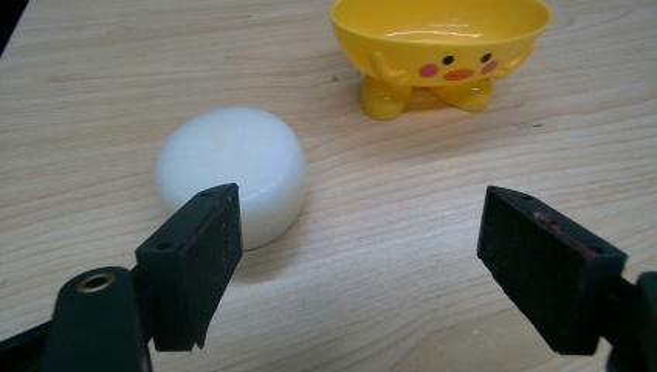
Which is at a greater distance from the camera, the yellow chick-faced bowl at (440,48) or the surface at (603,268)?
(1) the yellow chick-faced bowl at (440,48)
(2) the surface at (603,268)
(1) the yellow chick-faced bowl at (440,48)
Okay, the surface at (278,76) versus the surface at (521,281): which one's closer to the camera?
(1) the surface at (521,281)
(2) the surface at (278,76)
(1) the surface at (521,281)
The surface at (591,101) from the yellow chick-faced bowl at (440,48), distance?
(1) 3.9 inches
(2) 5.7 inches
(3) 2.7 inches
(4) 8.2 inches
(2) 5.7 inches
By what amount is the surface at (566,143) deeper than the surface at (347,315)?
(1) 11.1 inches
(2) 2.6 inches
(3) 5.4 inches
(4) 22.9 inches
(2) 2.6 inches
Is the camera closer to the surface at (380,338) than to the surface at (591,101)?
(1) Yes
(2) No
(1) Yes
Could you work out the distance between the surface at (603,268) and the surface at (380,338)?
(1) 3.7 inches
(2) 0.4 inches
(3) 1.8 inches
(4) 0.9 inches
(1) 3.7 inches
